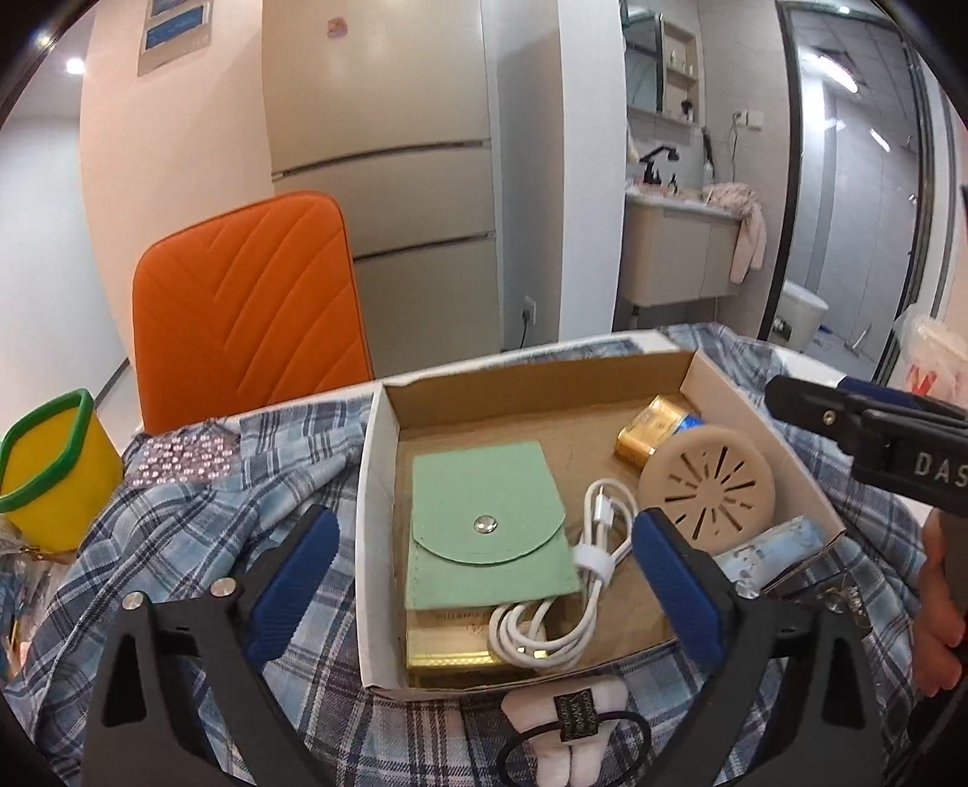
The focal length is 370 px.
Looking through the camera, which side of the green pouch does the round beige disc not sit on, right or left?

left

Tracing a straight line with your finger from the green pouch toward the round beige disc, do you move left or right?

right

